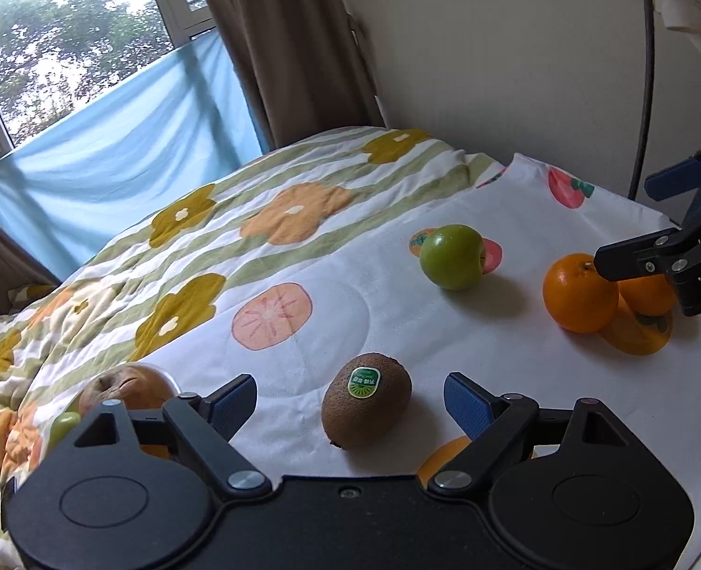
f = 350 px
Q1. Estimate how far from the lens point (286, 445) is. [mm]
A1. About 219 millimeters

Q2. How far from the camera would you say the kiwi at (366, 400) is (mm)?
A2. About 193 millimeters

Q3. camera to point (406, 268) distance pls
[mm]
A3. About 321 millimeters

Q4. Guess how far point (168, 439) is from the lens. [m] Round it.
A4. About 0.08 meters

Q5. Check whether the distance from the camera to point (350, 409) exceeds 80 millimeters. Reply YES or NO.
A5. YES

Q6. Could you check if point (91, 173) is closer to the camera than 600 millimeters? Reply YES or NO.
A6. NO

